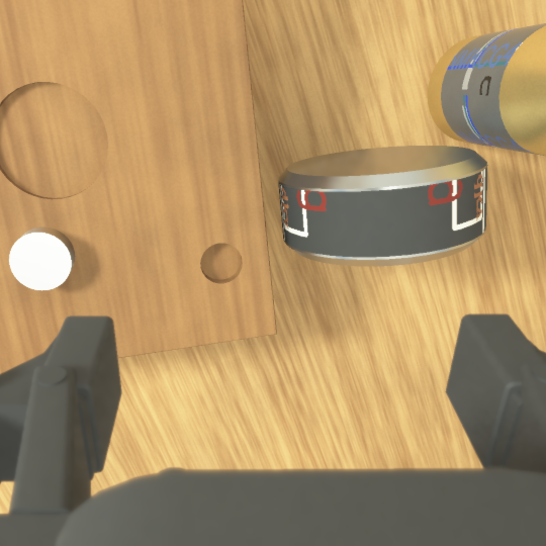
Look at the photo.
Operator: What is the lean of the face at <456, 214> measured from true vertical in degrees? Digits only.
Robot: 70
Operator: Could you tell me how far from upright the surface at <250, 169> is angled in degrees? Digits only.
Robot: 90
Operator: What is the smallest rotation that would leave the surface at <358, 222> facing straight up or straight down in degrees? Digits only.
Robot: 31
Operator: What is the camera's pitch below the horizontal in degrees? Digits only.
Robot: 70
